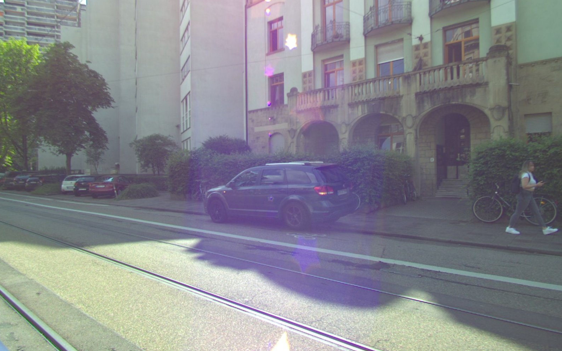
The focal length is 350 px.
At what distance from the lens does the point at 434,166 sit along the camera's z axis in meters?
15.6

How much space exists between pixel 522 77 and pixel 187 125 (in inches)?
1101

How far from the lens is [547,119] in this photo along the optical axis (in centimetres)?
1359

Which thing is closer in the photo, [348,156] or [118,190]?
[348,156]

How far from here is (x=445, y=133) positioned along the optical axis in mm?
16769

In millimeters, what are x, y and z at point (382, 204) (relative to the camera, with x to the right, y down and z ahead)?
(3451, 943, 12224)

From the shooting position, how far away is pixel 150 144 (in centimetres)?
2958

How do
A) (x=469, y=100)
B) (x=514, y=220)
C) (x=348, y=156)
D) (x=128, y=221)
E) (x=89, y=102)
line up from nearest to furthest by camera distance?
1. (x=514, y=220)
2. (x=128, y=221)
3. (x=348, y=156)
4. (x=469, y=100)
5. (x=89, y=102)

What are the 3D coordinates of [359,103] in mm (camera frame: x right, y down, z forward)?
(3567, -3172, 16021)

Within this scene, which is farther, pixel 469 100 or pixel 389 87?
pixel 389 87

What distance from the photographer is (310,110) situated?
17.6 metres

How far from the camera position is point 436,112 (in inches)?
605

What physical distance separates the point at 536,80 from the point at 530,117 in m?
1.35

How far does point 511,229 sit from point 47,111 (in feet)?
101

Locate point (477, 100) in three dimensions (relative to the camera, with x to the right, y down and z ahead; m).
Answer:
(7.16, -2.66, 13.09)

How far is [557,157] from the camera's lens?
27.9 feet

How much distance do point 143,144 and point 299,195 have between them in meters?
24.3

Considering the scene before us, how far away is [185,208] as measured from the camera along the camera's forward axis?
14564 mm

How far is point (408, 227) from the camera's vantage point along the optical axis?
29.4ft

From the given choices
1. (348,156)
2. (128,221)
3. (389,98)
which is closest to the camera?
(128,221)

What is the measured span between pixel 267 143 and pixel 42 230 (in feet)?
48.2

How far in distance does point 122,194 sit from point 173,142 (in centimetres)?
1418
